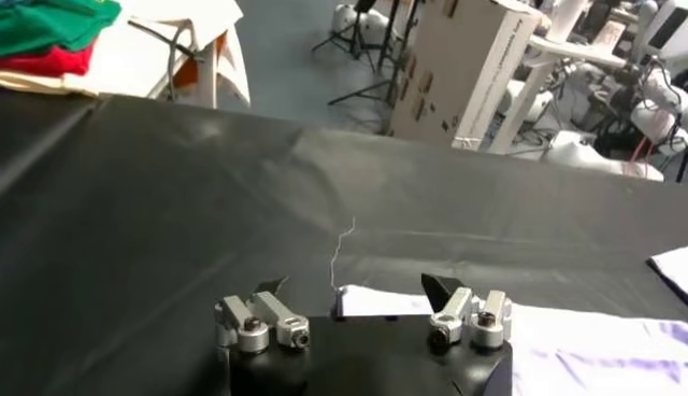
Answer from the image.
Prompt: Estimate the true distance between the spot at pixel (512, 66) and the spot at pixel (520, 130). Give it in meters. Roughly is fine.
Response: 1.78

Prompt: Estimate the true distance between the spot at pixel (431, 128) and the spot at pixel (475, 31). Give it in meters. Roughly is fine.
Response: 0.40

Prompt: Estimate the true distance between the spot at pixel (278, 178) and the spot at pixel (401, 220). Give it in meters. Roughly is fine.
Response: 0.12

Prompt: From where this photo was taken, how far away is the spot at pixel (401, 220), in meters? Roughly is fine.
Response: 0.33

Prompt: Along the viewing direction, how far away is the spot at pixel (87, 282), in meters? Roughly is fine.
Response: 0.22

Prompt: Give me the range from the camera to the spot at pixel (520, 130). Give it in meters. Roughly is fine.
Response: 2.70

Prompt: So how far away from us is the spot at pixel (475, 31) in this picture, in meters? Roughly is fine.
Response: 1.17

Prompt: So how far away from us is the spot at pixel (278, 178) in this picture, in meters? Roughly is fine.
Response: 0.34

